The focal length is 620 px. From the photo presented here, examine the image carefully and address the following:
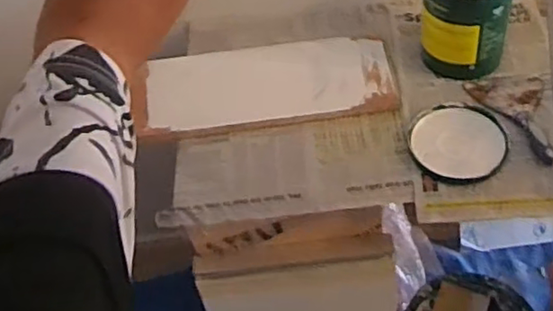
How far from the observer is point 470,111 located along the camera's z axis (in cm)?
112.2

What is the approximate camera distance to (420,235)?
178.2 centimetres

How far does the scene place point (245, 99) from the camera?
1.215 m

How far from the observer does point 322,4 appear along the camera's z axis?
1.416 m

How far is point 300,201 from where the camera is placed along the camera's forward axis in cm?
107.7

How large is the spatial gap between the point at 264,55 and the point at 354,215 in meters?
0.384

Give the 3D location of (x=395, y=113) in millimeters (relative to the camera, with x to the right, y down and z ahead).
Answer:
(223, -78, 1152)

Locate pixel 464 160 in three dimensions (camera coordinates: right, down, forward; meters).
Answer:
(0.323, 0.009, 1.050)

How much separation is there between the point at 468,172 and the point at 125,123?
0.794 m

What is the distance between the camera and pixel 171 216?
3.675 ft

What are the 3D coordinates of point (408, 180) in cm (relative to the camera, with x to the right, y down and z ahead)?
(22.8, 4.3, 106.3)

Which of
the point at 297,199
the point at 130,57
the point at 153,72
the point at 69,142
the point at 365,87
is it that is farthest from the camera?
the point at 153,72

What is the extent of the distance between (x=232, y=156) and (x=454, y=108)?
420mm

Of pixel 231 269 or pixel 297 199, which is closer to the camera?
pixel 297 199

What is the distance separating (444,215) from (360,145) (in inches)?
7.81

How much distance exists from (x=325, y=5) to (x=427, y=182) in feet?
1.800

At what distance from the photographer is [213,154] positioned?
1156mm

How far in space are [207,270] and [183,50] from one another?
0.500m

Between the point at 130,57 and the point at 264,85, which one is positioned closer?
the point at 130,57

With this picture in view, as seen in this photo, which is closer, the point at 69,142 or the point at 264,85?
the point at 69,142

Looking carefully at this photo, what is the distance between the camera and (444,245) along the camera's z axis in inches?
74.50

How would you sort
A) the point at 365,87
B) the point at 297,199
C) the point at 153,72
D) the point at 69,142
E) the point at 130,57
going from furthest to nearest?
the point at 153,72
the point at 365,87
the point at 297,199
the point at 130,57
the point at 69,142

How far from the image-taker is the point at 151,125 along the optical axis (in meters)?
1.213
